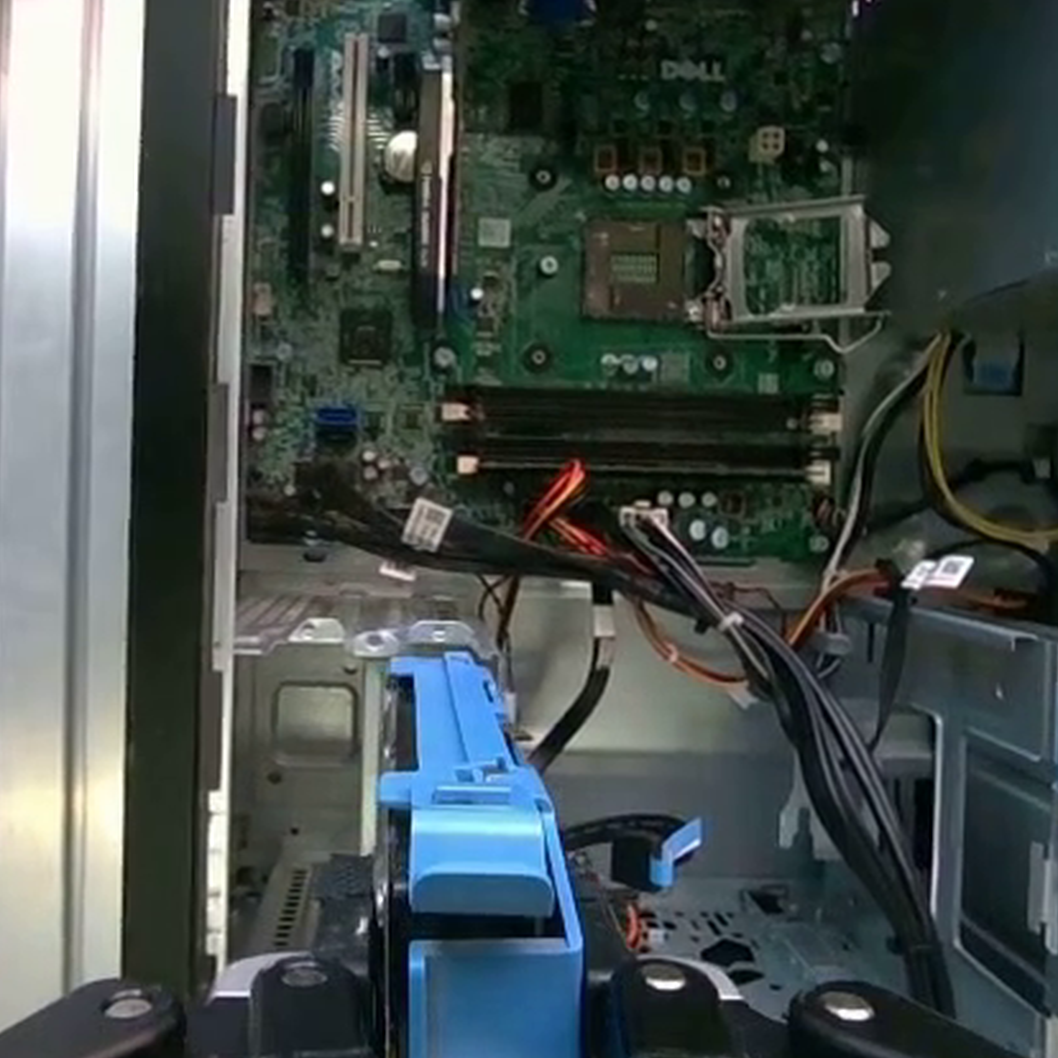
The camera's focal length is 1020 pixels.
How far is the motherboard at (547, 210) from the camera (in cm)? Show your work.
True span ≈ 20.5 cm
Edges: (525, 508), (562, 13)
Span in the image = √((562 - 525)² + (508 - 13)²) = 496 px
Distance from the camera = focal length × true span / span in the image = 1020 × 20.5 / 496 = 42.2 cm
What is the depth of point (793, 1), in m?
0.42
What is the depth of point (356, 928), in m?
0.12
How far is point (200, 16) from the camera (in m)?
0.26
